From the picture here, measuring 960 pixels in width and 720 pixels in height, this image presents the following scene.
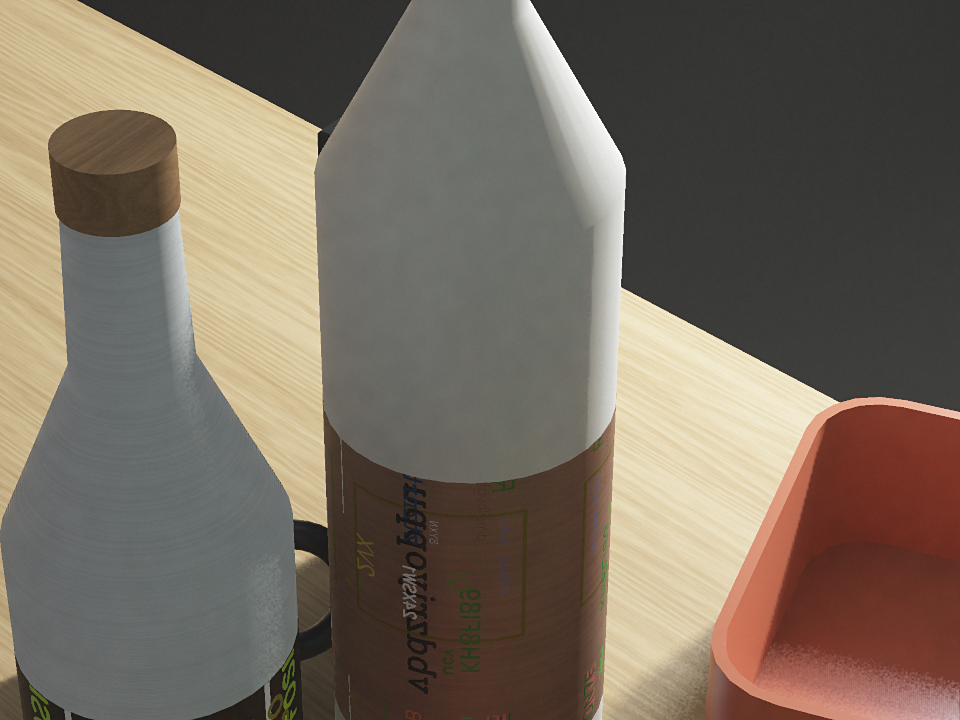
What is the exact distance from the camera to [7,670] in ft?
2.934

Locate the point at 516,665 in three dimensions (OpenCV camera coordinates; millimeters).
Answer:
(11, 93, 775)

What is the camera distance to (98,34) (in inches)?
50.21

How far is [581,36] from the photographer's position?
9.251ft

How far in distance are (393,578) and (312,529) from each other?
88 mm

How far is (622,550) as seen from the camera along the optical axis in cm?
94.9

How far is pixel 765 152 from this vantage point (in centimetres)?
261.8

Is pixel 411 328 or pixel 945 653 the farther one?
pixel 945 653

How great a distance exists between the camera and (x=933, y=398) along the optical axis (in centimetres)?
227.2

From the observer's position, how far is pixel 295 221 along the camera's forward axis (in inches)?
44.65

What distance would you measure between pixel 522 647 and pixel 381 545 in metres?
0.055

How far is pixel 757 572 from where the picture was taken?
845mm

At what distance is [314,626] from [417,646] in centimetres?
10.6

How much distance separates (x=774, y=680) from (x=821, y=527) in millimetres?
74

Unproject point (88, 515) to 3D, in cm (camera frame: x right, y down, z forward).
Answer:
(-9.7, 3.8, 63.2)

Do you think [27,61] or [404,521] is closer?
[404,521]

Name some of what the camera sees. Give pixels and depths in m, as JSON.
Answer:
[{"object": "bottle", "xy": [143, 476], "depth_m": 0.628}]

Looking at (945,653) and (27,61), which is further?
(27,61)
